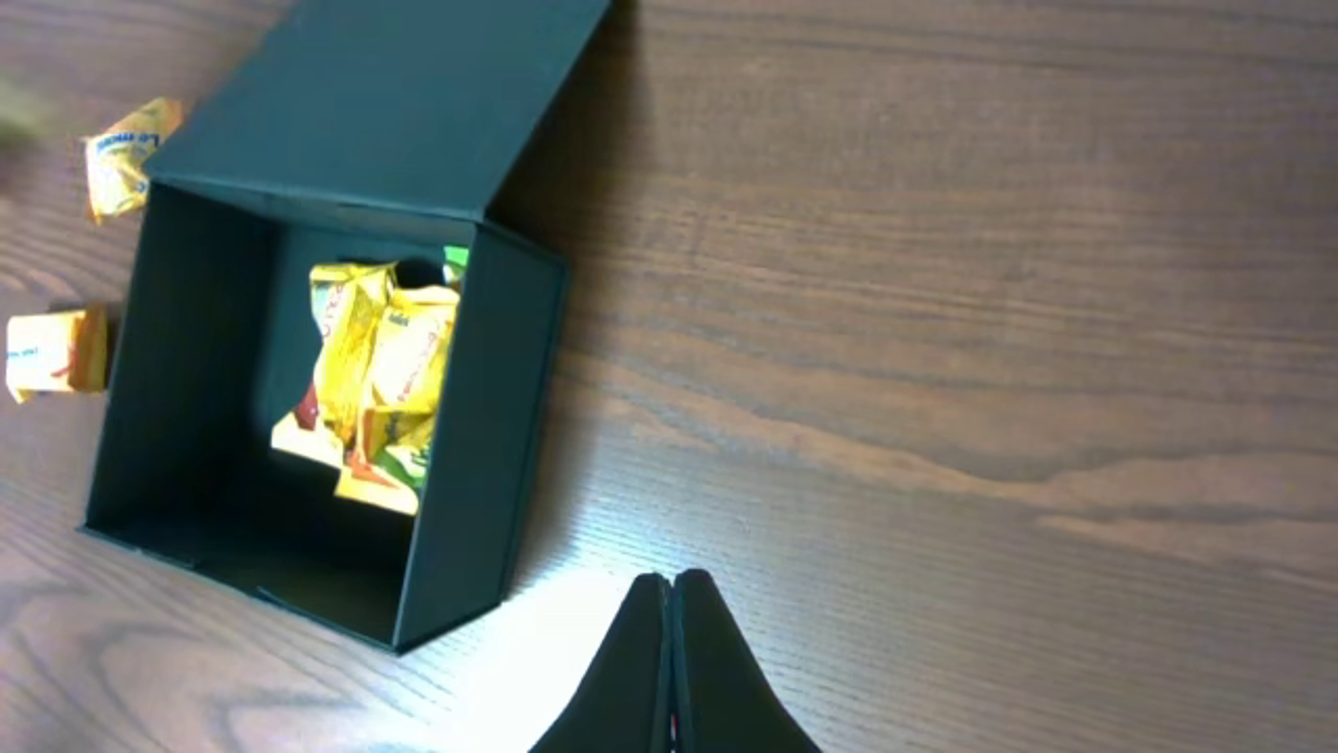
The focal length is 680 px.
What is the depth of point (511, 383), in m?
0.318
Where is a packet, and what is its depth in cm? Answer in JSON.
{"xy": [118, 149], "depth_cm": 40.6}
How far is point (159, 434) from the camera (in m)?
0.357
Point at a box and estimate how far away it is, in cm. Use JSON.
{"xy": [341, 160], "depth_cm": 30.9}
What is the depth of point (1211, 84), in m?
0.272
